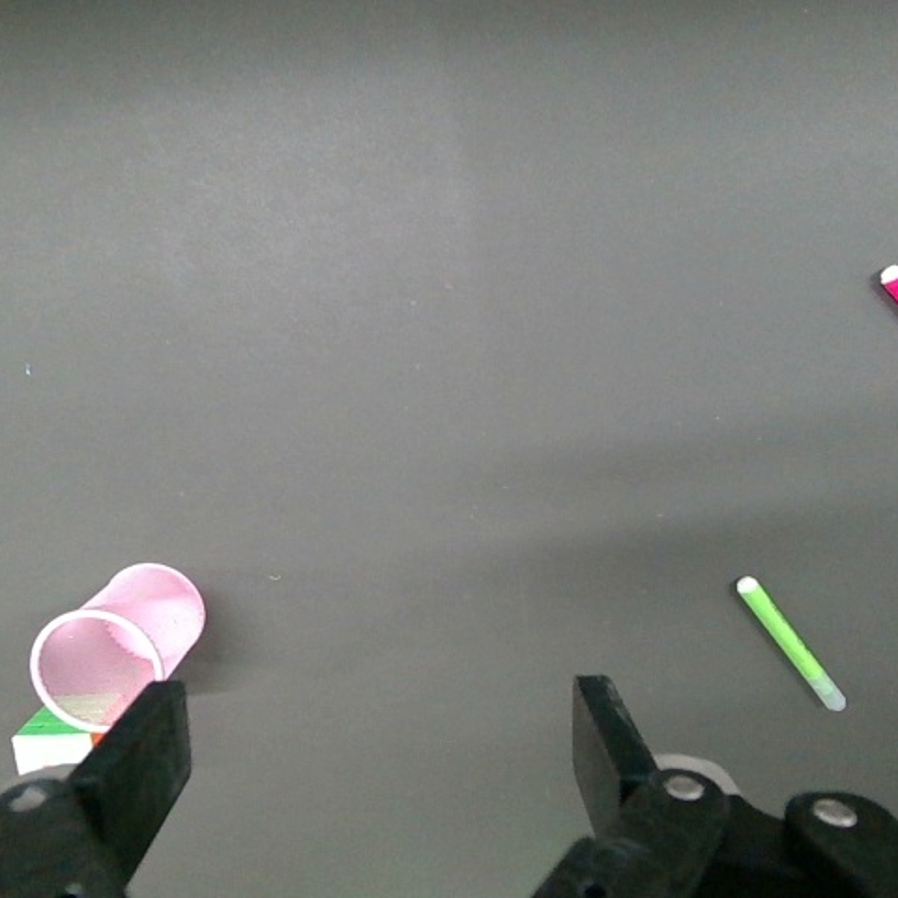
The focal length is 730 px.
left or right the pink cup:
left
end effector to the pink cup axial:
36.0 centimeters
